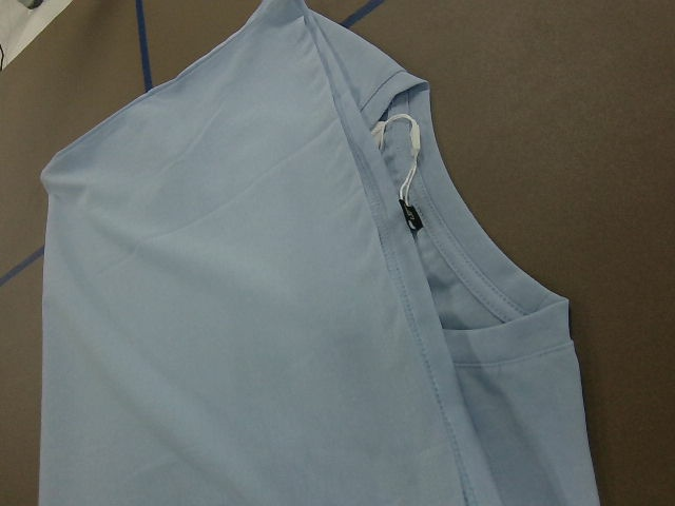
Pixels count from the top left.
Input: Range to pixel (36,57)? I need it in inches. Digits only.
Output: 26.5
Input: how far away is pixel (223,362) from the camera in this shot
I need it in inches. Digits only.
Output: 12.4
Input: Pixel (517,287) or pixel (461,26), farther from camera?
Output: pixel (461,26)
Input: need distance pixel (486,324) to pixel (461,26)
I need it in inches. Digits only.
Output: 7.6
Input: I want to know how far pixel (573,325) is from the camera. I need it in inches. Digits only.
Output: 8.7
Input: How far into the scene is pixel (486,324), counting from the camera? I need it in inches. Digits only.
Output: 9.4
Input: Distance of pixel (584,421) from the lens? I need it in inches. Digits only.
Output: 8.0
